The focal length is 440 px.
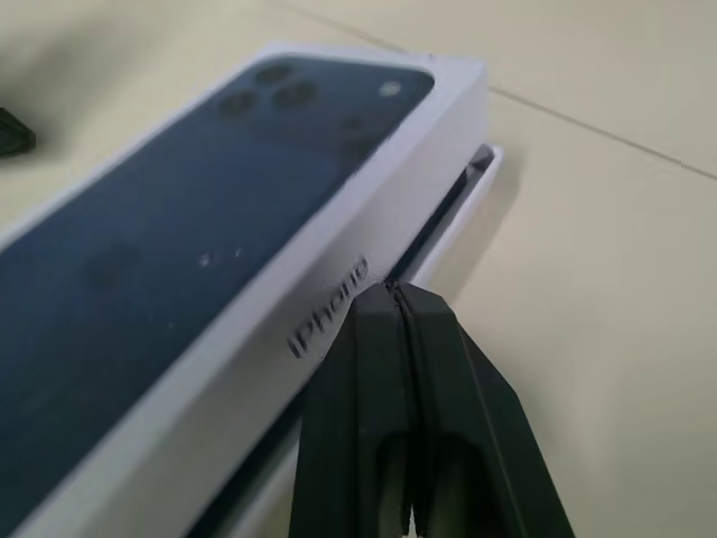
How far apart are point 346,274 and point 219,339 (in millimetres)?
31

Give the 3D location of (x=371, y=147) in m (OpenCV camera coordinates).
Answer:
(0.005, -0.030, 0.109)

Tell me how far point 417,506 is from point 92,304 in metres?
0.078

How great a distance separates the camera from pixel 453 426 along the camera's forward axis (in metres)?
0.057

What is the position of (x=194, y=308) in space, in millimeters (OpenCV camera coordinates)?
(-32, 8, 89)

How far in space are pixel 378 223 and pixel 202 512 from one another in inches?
2.74

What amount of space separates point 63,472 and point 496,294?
4.47 inches

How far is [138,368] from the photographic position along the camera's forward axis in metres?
0.083

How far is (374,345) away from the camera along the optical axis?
0.068 m

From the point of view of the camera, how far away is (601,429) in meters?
0.109

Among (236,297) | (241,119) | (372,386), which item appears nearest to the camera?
(372,386)

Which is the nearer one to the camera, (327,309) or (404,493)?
(404,493)

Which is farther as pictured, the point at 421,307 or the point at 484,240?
the point at 484,240

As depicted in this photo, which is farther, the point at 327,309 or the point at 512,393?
the point at 327,309

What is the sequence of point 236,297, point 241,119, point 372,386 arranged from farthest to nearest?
point 241,119, point 236,297, point 372,386

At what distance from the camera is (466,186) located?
13.3 centimetres

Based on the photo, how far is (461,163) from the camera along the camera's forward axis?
128 millimetres

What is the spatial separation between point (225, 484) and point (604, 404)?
0.306ft

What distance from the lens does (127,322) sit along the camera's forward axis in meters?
0.090

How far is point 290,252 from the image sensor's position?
93mm

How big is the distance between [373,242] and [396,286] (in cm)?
2.0

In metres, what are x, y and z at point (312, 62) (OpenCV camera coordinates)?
(-0.013, -0.068, 0.145)

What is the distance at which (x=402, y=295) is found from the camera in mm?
82
